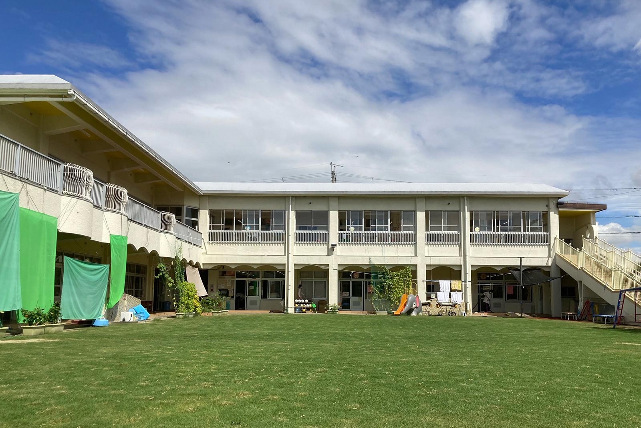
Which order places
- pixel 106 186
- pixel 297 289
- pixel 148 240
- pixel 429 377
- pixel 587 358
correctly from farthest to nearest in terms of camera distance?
pixel 297 289 → pixel 148 240 → pixel 106 186 → pixel 587 358 → pixel 429 377

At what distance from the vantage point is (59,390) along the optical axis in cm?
685

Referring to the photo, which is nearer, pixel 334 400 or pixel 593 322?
pixel 334 400

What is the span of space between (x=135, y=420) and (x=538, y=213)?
30716 mm

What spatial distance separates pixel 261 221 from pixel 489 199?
43.7 ft

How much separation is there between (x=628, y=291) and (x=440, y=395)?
19.6 m

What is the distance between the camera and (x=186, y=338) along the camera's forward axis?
540 inches

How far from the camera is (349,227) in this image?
33.2 meters

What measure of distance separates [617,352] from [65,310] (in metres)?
14.2

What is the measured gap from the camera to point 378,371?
8.73 metres

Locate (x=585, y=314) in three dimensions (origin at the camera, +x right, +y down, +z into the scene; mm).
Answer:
(12824, 4883, 27453)

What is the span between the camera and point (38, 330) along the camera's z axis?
14359mm

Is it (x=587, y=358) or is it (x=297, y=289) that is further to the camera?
(x=297, y=289)

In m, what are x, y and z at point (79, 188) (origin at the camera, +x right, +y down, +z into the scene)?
(-7.00, -0.73, 16.45)

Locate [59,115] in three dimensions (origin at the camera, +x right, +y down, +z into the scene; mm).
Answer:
(-8516, -3204, 18453)

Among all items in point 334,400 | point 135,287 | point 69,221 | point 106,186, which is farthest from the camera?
point 135,287

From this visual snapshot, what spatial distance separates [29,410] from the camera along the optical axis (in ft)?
19.2

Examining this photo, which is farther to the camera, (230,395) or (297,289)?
(297,289)

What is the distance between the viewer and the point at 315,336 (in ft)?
48.2

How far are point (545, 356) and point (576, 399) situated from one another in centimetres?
444

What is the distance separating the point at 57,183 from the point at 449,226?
2292 centimetres

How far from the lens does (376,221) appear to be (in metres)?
33.2

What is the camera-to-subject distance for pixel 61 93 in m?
15.4
